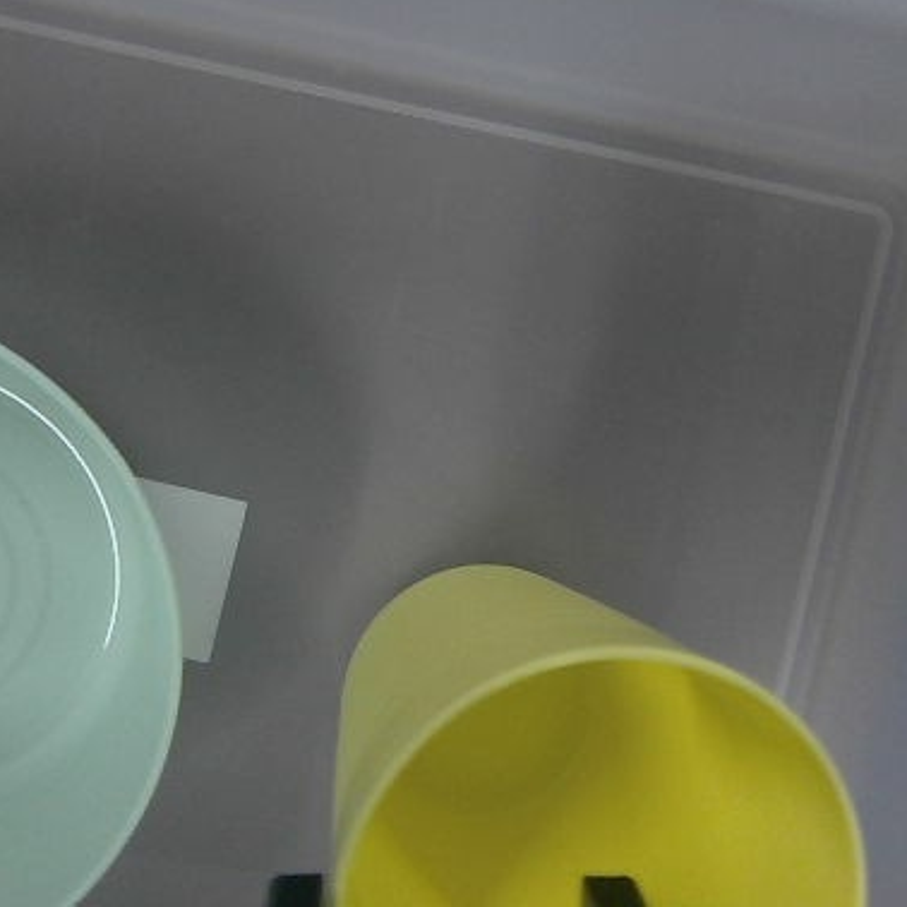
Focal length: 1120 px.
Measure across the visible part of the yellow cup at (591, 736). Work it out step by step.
Real size ≈ 7.9 cm
Endpoints: (339, 736), (812, 736)
Size in pixels = 812 − 339 = 473 px
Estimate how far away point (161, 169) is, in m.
0.225
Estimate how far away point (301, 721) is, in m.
0.237
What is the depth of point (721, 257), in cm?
23.5
